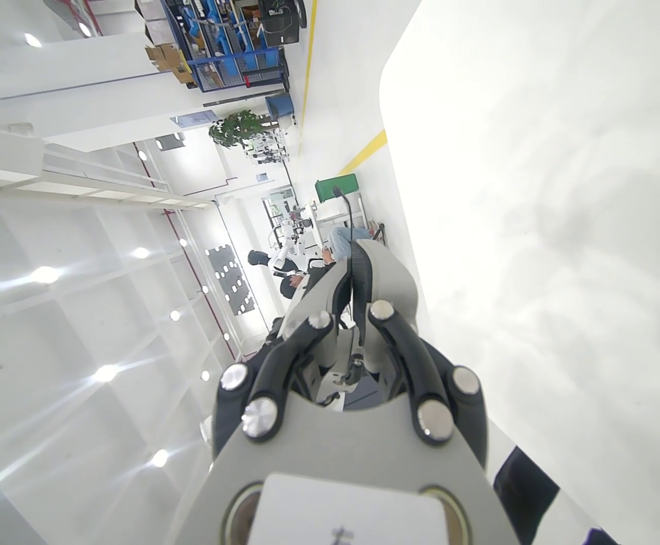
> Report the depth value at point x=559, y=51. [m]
Approximately 0.159 m.
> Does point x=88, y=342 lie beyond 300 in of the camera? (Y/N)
N.
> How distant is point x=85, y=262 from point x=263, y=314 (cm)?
Approximately 405.7 cm.
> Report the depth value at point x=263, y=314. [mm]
Approximately 7242 mm.
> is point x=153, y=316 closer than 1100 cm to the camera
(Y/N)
Y.
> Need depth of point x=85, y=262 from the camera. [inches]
Approximately 178.6 in.
